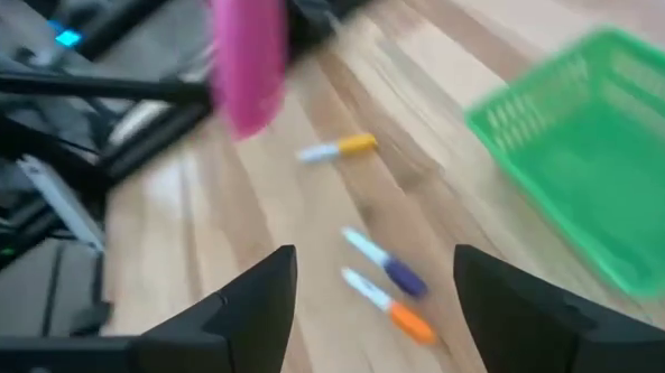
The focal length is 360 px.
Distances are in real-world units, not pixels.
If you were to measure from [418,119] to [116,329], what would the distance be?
39.1cm

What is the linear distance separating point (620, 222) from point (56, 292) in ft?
2.021

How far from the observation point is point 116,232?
489mm

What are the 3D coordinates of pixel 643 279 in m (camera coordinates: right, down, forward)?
(0.184, 0.055, 0.209)

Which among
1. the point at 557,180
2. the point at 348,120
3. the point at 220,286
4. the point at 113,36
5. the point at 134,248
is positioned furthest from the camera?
the point at 113,36

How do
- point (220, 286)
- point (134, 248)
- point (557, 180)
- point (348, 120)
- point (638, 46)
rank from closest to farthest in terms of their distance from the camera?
point (638, 46)
point (557, 180)
point (220, 286)
point (348, 120)
point (134, 248)

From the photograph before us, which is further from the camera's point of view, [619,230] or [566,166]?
[566,166]

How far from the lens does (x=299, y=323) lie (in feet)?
0.984

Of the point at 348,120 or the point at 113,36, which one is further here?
the point at 113,36

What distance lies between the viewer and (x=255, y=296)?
73mm

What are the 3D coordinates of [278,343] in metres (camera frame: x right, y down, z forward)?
(-0.013, 0.037, 0.086)

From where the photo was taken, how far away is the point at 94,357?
0.036m

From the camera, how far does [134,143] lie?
0.558 meters

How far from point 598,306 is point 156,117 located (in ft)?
1.966

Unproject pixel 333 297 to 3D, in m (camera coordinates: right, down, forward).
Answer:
(0.001, 0.091, 0.298)

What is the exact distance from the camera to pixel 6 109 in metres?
0.448

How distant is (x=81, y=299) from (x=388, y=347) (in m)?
0.399

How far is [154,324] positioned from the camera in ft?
1.230

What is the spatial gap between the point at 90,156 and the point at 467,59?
0.537 m

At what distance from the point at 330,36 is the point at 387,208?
28.3 centimetres

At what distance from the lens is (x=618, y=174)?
24.3 cm

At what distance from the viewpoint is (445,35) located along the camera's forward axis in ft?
1.282

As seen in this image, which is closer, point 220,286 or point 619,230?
point 619,230
